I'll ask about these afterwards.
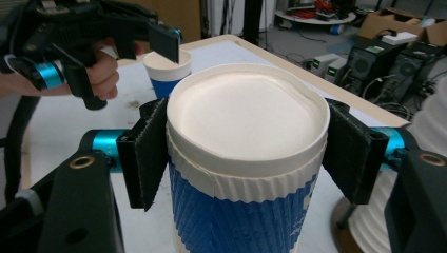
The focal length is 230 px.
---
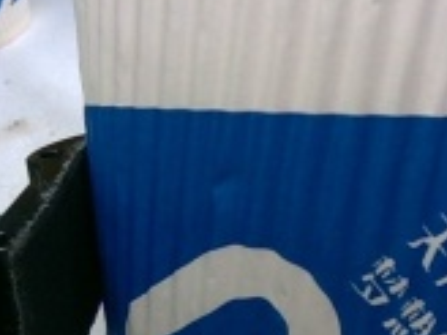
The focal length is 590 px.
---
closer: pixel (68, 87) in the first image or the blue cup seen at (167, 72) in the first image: pixel (68, 87) in the first image
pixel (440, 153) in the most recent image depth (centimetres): 6.1
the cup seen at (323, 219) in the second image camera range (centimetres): 6.1
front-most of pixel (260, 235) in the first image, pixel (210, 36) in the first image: pixel (260, 235) in the first image
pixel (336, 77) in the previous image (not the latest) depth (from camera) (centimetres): 161.7
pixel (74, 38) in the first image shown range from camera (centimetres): 19.4
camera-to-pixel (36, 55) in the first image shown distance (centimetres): 14.7
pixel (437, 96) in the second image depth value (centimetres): 6.0
